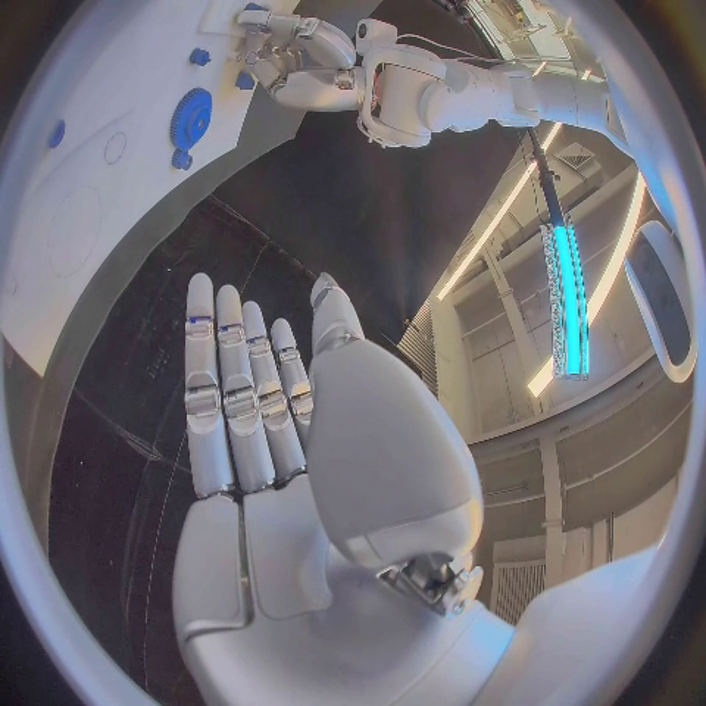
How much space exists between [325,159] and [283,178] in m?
0.19

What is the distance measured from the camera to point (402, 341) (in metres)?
1.42

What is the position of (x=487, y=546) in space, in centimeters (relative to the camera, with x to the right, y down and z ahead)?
(148.9, 164.2, 138.9)

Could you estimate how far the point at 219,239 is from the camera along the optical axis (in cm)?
64.7

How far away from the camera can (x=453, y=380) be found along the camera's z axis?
1857 mm

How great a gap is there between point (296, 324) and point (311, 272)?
0.24 m

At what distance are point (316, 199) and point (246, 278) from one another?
421 mm

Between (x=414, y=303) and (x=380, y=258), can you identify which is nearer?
(x=380, y=258)

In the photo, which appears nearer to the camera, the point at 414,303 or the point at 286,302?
the point at 286,302

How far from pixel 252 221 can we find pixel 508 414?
273.6cm

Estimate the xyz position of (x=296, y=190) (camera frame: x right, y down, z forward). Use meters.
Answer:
(-0.220, -0.568, 0.739)

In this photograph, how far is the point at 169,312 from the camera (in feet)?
1.66

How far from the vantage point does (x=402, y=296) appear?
3.990ft

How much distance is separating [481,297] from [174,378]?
10.250 ft

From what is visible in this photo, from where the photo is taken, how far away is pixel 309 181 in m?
0.73

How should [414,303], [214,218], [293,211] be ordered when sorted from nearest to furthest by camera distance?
1. [214,218]
2. [293,211]
3. [414,303]

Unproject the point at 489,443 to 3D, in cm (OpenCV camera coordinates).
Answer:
(133.8, 68.4, 150.8)

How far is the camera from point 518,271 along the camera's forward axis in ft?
6.61

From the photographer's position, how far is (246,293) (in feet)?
2.33

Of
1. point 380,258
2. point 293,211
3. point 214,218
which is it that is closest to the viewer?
point 214,218

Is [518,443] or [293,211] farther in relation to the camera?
[518,443]

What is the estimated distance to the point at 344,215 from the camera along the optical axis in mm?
865

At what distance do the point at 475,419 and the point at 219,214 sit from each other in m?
2.70
